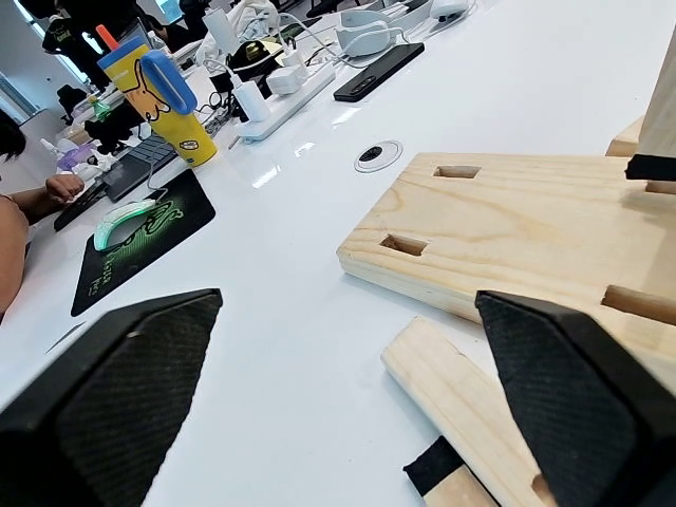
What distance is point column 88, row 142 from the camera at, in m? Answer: Its depth is about 1.079m.
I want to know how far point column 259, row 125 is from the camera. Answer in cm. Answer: About 58.4cm from the camera.
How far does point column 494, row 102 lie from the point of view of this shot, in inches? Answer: Estimated at 13.6in.
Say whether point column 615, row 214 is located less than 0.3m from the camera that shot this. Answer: yes
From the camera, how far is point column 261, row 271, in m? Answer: Somewhere near 0.326m.
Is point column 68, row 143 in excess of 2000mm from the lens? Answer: no
